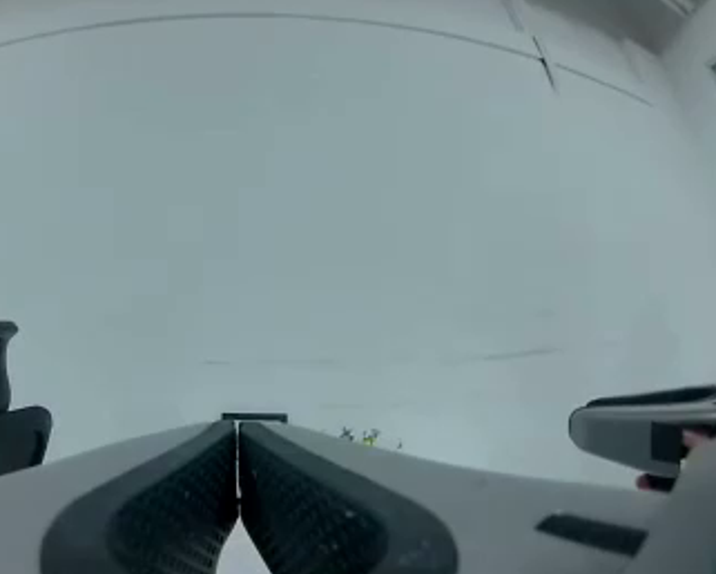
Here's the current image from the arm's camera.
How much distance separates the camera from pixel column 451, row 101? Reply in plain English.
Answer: Along the camera's viewing axis, pixel column 451, row 101 is 106.4 cm out.
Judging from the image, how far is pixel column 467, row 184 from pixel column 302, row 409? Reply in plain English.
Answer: Pixel column 302, row 409 lies at a distance from pixel column 467, row 184 of about 78.1 cm.
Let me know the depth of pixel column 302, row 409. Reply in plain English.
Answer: By my estimate, pixel column 302, row 409 is 78.2 cm from the camera.
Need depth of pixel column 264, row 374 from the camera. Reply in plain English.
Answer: Pixel column 264, row 374 lies at roughly 76.6 cm from the camera.
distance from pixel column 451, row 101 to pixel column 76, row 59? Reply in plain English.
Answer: Straight-line distance, pixel column 451, row 101 to pixel column 76, row 59: 126.6 cm.
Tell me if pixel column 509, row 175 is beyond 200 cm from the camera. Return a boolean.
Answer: False
